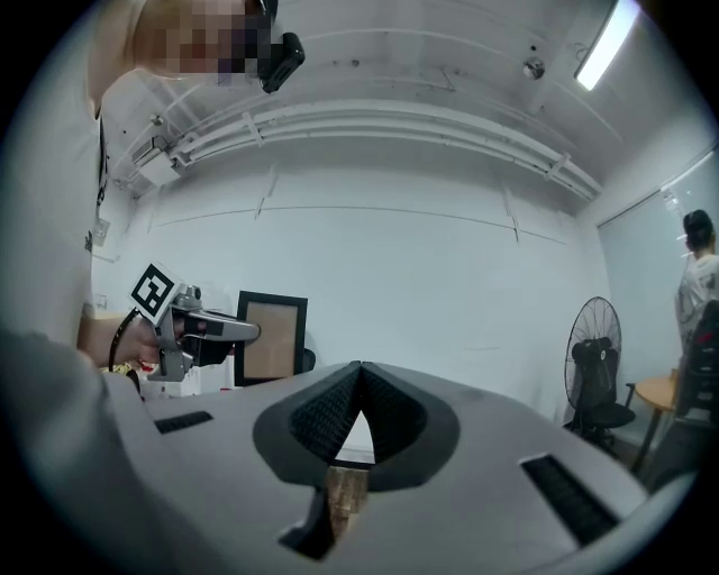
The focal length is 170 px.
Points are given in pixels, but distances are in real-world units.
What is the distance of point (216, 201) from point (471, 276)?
2.58 meters

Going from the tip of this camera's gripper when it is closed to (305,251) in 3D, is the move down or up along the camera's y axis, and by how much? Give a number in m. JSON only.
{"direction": "up", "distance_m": 0.302}

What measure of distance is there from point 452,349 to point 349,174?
5.422ft

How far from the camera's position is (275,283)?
121.0cm

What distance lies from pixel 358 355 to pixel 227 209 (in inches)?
72.49

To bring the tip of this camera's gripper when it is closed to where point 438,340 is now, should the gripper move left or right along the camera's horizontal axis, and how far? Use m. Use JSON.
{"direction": "right", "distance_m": 0.546}

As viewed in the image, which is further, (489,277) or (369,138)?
(369,138)

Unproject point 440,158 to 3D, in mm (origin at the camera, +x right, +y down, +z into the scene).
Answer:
(794, -1247, 1379)

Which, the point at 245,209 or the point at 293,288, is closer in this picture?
the point at 293,288

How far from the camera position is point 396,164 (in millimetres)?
1372

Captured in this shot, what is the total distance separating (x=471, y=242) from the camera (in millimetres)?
1204

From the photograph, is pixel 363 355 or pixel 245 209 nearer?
pixel 363 355

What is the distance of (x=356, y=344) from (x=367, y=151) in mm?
1748

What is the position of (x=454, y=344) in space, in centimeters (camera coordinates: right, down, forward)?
(66.0, 43.1, 107.8)

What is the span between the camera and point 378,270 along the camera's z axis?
119.4 centimetres

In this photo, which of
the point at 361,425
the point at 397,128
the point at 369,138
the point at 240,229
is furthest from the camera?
the point at 369,138

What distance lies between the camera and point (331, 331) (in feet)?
3.71

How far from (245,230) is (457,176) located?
79.93 inches

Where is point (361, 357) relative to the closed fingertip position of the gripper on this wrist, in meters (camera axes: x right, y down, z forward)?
(0.006, 0.450, 0.987)

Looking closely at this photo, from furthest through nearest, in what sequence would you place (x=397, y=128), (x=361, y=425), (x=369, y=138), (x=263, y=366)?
(x=369, y=138) → (x=397, y=128) → (x=361, y=425) → (x=263, y=366)

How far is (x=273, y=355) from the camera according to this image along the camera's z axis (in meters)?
0.24

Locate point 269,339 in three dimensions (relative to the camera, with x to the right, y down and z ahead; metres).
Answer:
(-0.144, 0.088, 0.238)

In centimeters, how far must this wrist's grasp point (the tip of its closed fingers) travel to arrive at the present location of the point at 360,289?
106.9

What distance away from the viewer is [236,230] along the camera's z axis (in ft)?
4.34

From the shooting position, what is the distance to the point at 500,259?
1.16m

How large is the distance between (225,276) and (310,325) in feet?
2.97

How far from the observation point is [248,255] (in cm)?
126.6
